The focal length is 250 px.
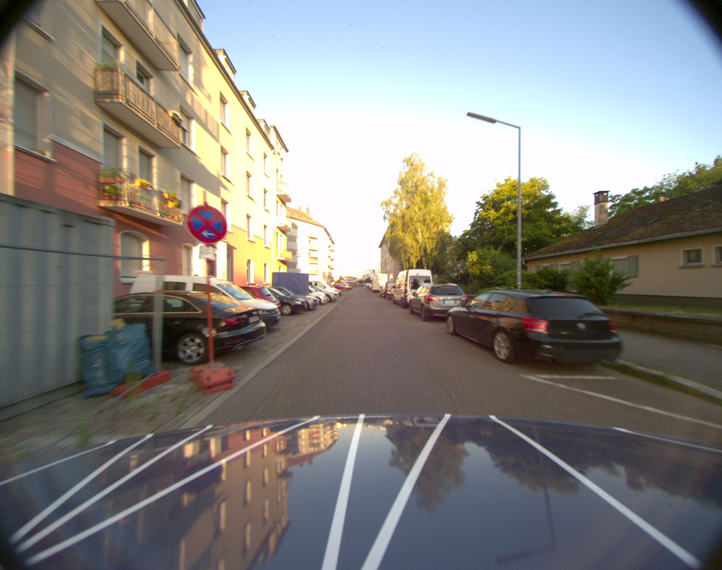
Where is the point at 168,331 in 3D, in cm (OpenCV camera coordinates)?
(-360, 81, 470)

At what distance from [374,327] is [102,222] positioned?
10.2m

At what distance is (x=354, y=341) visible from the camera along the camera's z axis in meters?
7.59

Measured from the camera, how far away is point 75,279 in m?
3.61

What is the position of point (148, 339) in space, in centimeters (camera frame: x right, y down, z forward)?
(-330, 79, 392)

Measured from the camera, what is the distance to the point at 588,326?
406 cm

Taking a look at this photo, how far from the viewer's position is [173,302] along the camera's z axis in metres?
5.11

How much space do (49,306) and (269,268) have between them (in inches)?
877

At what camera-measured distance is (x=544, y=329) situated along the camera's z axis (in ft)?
13.4

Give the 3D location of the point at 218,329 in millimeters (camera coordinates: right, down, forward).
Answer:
(-2420, 698, 4259)

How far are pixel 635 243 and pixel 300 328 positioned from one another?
1727 centimetres

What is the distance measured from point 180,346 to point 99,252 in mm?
1944

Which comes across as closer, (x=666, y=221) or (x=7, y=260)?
(x=7, y=260)

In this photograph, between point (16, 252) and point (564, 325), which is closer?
point (16, 252)

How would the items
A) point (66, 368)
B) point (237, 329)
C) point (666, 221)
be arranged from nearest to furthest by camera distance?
point (66, 368) → point (237, 329) → point (666, 221)

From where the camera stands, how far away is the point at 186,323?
4.08 m

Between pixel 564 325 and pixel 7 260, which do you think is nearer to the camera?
pixel 7 260

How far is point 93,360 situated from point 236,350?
1.91 metres

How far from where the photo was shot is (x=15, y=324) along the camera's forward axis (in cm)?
296

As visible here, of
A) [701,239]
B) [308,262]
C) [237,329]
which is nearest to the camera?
[237,329]

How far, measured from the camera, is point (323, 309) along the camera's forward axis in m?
17.3

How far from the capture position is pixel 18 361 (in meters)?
3.00

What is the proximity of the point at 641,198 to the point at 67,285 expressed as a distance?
1445 inches
